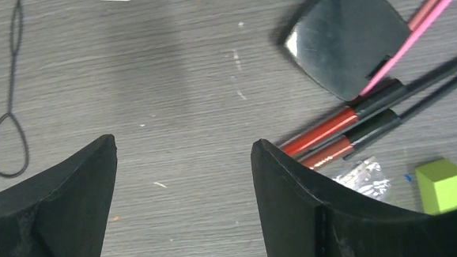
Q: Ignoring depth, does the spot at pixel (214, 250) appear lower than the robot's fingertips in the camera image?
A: Yes.
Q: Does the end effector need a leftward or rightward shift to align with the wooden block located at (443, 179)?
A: Right, I think.
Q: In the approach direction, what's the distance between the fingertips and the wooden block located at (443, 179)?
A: 3.1 centimetres.
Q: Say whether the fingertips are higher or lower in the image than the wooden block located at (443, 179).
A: The fingertips are higher in the image.
